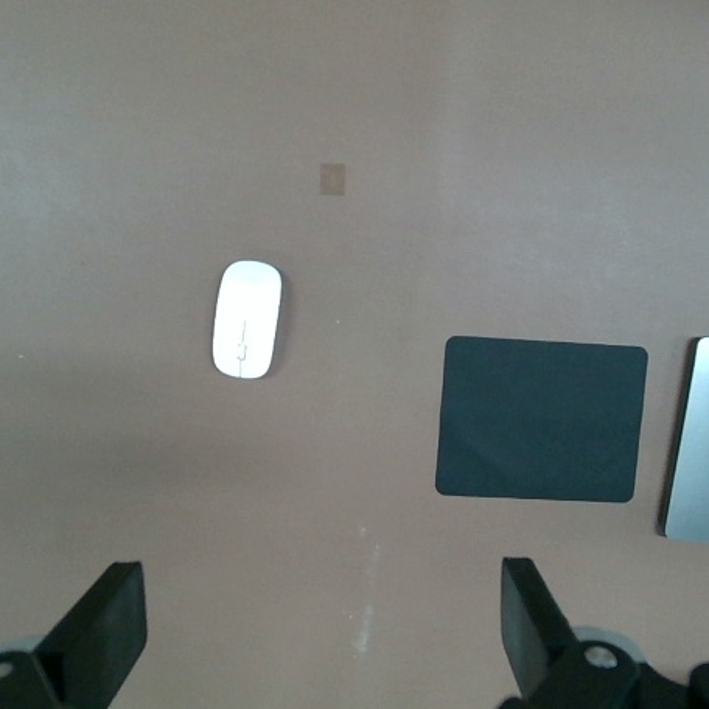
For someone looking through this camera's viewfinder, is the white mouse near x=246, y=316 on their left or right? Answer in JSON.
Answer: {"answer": "left"}
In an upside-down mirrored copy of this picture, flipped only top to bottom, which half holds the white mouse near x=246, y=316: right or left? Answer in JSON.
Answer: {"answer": "left"}
